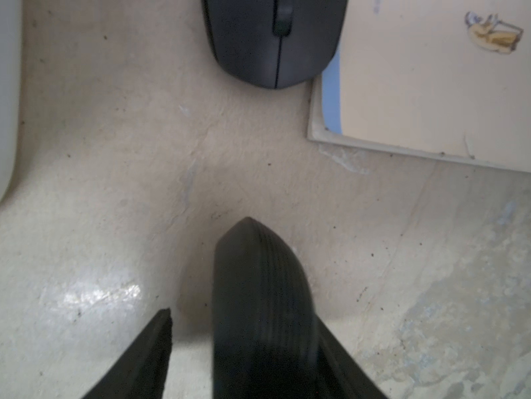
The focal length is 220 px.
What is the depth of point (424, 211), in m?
0.126
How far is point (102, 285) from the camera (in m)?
0.101
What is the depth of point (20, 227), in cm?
9.3
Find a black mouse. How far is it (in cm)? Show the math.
Location: (274, 40)
Edge pixels: (210, 44), (337, 44)
Size in pixels = 337 − 210 = 127 px
Actual size ≈ 5.1 cm
Depth = focal length × actual size ÷ size in pixels = 220 × 5.1 ÷ 127 = 8.8 cm
